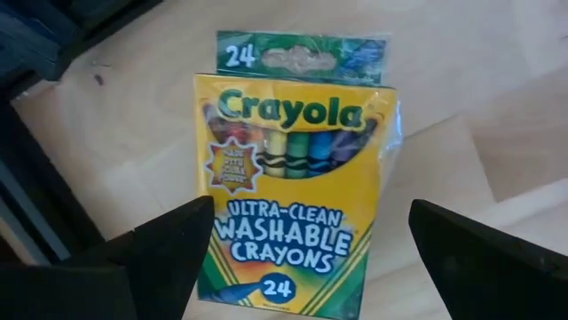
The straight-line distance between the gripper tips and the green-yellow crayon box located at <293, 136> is 3.0 centimetres.
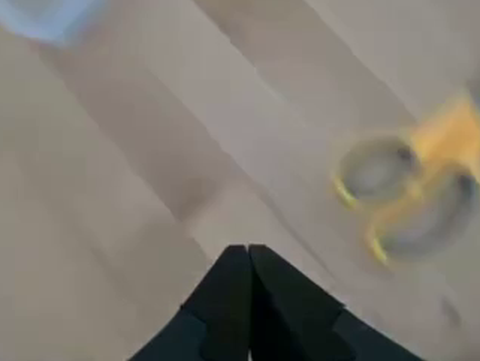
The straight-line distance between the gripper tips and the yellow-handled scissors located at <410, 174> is 19.9 centimetres.
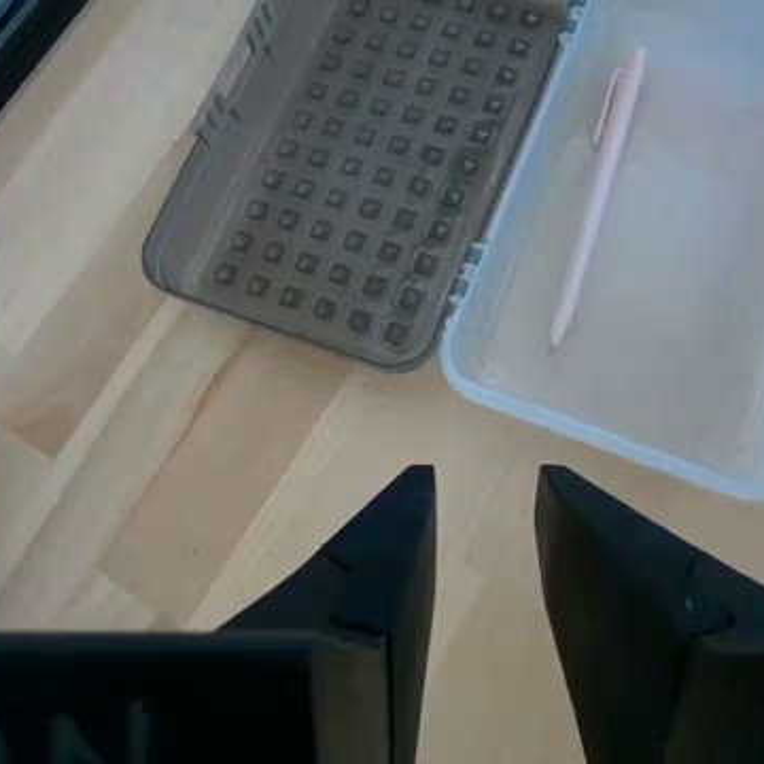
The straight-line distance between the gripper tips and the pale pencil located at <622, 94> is 26.7 centimetres.
